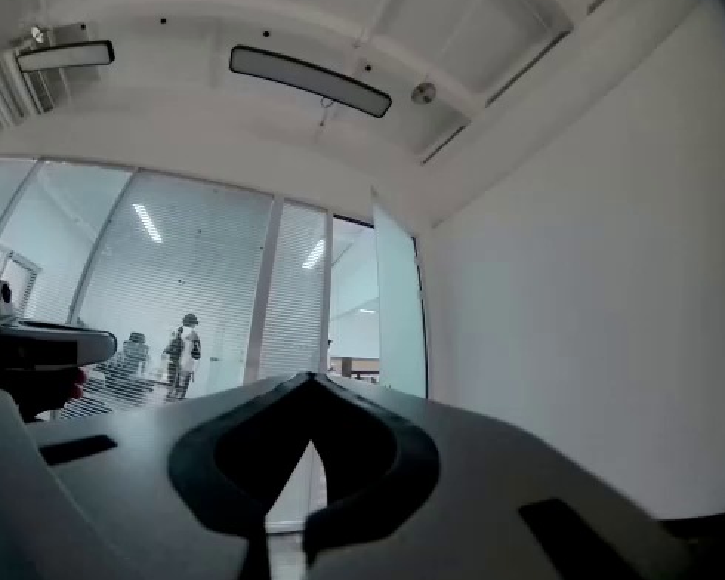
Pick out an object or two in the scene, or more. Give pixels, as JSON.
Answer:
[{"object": "tall tinted glass door", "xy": [397, 311]}, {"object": "plain white wall", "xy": [586, 270]}]

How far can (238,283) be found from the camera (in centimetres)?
125.1

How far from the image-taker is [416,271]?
6.833 feet

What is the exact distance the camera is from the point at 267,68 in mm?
933

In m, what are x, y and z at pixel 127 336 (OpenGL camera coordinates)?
(-1.269, -0.310, -0.828)

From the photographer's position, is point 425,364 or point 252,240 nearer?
point 252,240

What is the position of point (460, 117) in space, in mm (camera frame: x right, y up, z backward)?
(1224, 1922, -2100)

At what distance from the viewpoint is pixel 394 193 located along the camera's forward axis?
2216 millimetres

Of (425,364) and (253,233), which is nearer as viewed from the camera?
(253,233)

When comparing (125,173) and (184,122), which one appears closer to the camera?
(125,173)

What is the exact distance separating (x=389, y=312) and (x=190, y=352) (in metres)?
1.18

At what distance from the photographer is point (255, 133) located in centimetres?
158.3

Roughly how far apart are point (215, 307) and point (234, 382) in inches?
17.99

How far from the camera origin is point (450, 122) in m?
2.20

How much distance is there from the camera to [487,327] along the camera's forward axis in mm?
1674

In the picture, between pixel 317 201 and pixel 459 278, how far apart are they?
139.9 cm

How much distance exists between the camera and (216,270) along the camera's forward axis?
1191 mm

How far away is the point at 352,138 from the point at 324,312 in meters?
2.00
